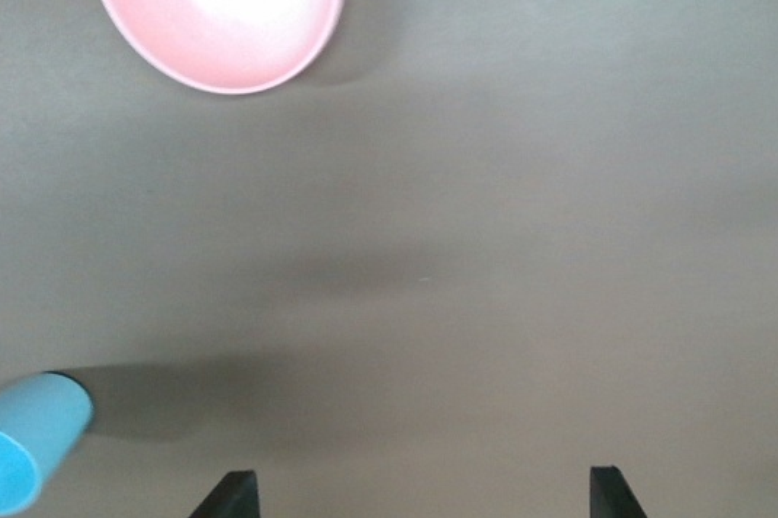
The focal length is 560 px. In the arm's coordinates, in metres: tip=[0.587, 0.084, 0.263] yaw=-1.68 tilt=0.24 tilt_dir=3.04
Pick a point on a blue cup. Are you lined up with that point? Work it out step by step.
Blue cup: at (45, 409)
Spot straight below the gripper: (444, 223)
Offset right in the image ≈ -0.295 m
Offset up in the image ≈ -0.123 m
Image right, in the arm's axes = (cos(yaw), sin(yaw)) = (cos(-1.68), sin(-1.68)) = (-0.109, -0.994)
Image up, in the arm's axes = (-sin(yaw), cos(yaw)) = (0.994, -0.109)
Move = offset right * image right + offset up * image up = -0.295 * (-0.109, -0.994) + (-0.123) * (0.994, -0.109) = (-0.090, 0.307) m
Target = tip + move = (0.587, 0.084) + (-0.090, 0.307) = (0.497, 0.391) m
Distance to move = sqrt((-0.090)^2 + 0.307^2) = 0.320 m
Lined up (within 0.02 m)? 0.320 >= 0.02, so no
